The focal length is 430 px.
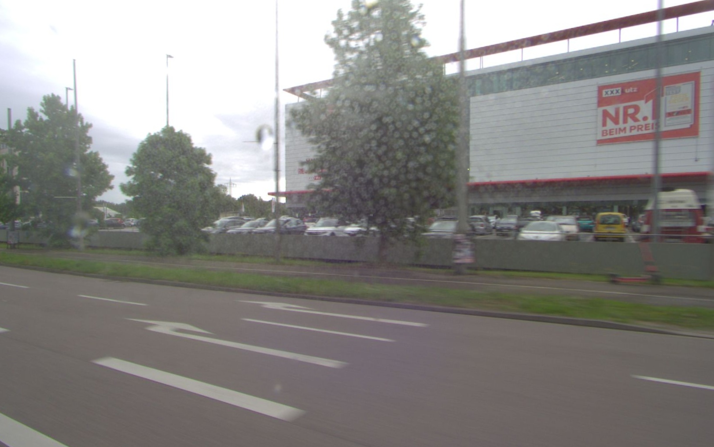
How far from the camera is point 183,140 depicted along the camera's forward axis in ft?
73.7

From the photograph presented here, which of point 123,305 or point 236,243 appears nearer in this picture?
point 123,305

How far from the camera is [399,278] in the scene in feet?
41.7

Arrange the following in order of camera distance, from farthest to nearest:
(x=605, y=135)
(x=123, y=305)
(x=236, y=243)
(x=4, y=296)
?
(x=605, y=135), (x=236, y=243), (x=4, y=296), (x=123, y=305)

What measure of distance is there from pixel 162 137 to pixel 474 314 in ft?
63.2

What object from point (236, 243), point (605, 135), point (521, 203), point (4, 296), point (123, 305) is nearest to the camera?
point (123, 305)

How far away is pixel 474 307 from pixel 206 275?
27.5ft

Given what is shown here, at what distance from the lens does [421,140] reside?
15.1 metres

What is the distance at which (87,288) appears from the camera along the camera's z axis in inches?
463

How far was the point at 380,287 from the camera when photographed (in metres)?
10.3

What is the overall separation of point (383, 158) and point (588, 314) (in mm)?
10069

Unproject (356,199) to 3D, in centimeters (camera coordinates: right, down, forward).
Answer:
(-1, -84, 1569)

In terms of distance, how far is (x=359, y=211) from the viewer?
691 inches

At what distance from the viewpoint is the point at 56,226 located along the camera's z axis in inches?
1161

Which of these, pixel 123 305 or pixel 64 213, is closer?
pixel 123 305

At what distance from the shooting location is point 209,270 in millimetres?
14284

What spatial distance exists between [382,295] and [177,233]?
16.0 m

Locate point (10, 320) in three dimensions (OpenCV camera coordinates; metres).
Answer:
(-6.03, 1.62, 7.26)

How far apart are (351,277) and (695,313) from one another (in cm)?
817

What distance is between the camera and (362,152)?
14584 millimetres

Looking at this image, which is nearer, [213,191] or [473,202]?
[213,191]

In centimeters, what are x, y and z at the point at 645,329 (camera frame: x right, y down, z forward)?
(465, 165, 712)

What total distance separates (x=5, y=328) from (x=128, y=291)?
4.93 meters
